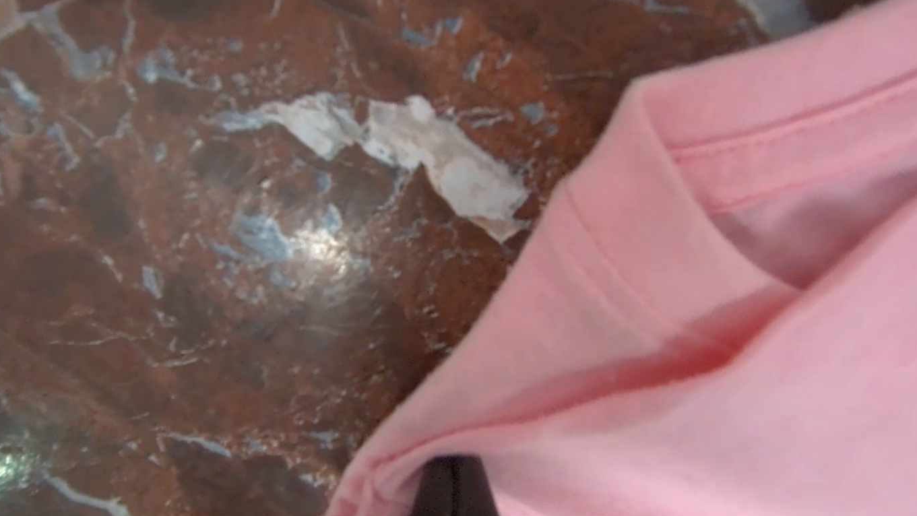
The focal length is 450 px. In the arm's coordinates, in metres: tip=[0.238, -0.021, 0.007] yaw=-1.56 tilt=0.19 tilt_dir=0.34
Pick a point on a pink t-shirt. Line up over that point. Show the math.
Pink t-shirt: pixel (836, 172)
Where the gripper would land: (451, 461)
Error right in the picture ≈ 0.062 m
Error up in the picture ≈ 0.061 m
Picture right, in the arm's axes = (cos(yaw), sin(yaw)) = (cos(-1.56), sin(-1.56)) = (0.011, -1.000)
Picture up, in the arm's axes = (-sin(yaw), cos(yaw)) = (1.000, 0.011)
Move = error right · picture right + error up · picture up = 0.062 · (0.011, -1.000) + 0.061 · (1.000, 0.011) = (0.062, -0.061) m
Target = tip + move = (0.238, -0.021) + (0.062, -0.061) = (0.300, -0.082) m
Distance to move = √(0.062² + (-0.061)²) = 0.087 m
Lined up already (within 0.02 m)? 0.087 ≥ 0.02, so no
